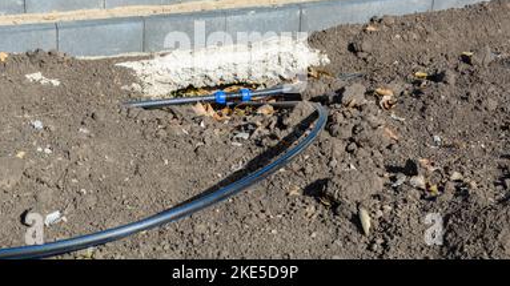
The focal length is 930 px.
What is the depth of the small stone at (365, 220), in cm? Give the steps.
Edges: (360, 205), (367, 235)
Real span ~ 18.2 cm
Apparent span = sqrt((367 - 360)**2 + (235 - 205)**2) = 31 px
Distance from the camera = focal length * real span / apparent span = 930 * 18.2 / 31 = 546.0 cm
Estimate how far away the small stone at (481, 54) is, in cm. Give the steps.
Edges: (471, 63), (493, 52)
Real span ~ 20.1 cm
Apparent span = sqrt((493 - 471)**2 + (63 - 52)**2) = 25 px
Distance from the camera = focal length * real span / apparent span = 930 * 20.1 / 25 = 747.7 cm
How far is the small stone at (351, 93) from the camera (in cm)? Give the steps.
Edges: (341, 94), (365, 94)
Real span ~ 17.9 cm
Apparent span = 365 - 341 = 24 px
Distance from the camera = focal length * real span / apparent span = 930 * 17.9 / 24 = 693.6 cm
